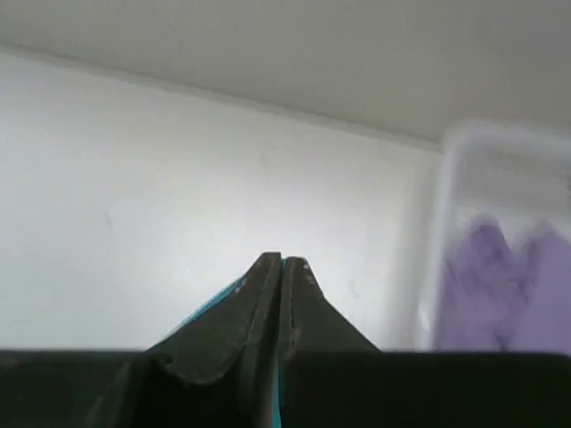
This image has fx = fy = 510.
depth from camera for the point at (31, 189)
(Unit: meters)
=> approx. 0.561 m
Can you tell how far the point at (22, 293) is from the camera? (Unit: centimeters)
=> approx. 52.2 cm
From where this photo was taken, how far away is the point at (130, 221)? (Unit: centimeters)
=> approx. 54.7 cm
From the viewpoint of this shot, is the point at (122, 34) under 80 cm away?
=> yes
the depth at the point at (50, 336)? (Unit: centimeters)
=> approx. 50.6 cm
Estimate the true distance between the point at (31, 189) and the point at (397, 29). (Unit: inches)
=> approx. 16.4 in
